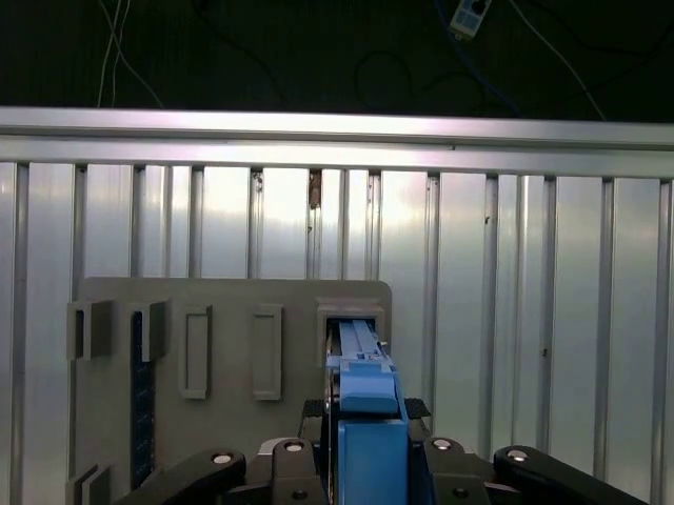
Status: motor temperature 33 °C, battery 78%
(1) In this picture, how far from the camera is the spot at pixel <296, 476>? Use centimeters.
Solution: 10.0 cm
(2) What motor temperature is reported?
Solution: 33 °C
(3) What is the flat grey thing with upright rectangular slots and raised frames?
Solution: a slotted plate or holder
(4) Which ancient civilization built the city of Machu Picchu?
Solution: The Inca built Machu Picchu.
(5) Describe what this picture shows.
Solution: A black gripper holds a blue part at a slot in a grey plate, which lies on a ribbed silvery metal surface.
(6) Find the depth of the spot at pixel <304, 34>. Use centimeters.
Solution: 111.1 cm
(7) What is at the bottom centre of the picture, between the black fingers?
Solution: a blue plastic-looking part
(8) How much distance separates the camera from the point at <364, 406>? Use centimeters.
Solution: 12.3 cm
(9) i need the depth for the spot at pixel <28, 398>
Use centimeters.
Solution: 28.2 cm
